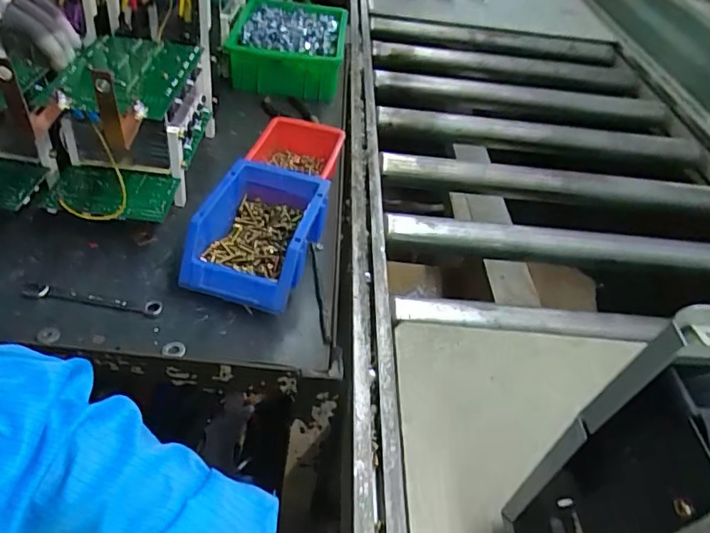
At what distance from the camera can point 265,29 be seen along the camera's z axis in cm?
81.9

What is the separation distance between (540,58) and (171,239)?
37.77 inches

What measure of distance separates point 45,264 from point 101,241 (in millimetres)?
58

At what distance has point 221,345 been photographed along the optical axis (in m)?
0.486

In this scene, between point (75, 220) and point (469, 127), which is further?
point (469, 127)

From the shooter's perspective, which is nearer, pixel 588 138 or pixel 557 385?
pixel 557 385

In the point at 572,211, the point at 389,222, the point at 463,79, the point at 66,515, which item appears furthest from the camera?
the point at 463,79

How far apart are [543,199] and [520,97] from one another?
0.337m

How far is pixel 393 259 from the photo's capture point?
1.237 meters

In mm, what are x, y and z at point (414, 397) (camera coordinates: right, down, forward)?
(54, 118, 487)

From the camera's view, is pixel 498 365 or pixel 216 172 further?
pixel 216 172

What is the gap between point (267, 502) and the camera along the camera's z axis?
30.8 cm

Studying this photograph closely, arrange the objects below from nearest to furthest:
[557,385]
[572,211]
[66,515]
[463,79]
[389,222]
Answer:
[66,515], [557,385], [389,222], [572,211], [463,79]

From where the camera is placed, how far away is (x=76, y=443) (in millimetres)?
275

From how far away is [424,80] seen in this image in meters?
0.996

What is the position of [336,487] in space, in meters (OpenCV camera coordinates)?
(-0.027, 0.311, 0.758)

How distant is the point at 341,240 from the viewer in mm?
630

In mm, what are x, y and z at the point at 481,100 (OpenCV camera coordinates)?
(252, -331, 1081)

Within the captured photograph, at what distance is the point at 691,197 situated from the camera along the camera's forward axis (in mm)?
857

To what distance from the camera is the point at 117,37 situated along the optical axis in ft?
2.050

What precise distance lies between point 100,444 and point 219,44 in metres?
0.685

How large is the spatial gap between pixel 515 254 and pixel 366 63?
0.525 metres

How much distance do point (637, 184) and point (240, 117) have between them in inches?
24.38
